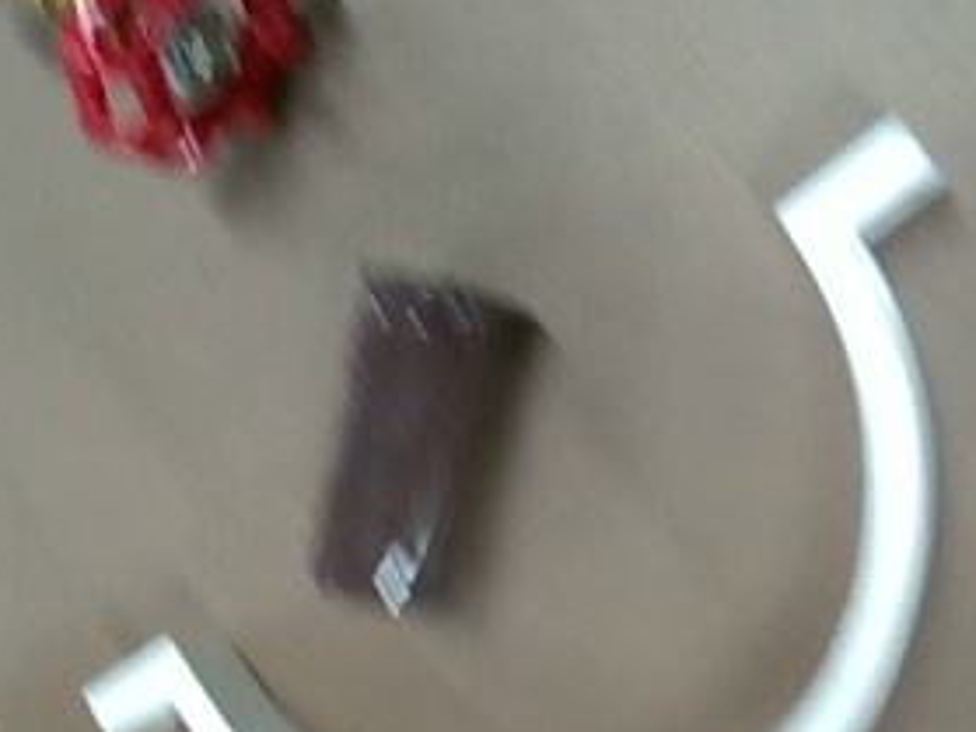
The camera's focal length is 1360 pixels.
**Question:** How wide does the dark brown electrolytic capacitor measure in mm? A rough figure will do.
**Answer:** I'd say 28 millimeters.

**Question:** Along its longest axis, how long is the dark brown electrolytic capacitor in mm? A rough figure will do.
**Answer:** I'd put the dark brown electrolytic capacitor at 64 millimeters.

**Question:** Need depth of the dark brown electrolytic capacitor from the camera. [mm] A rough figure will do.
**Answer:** I'd estimate 256 millimeters.

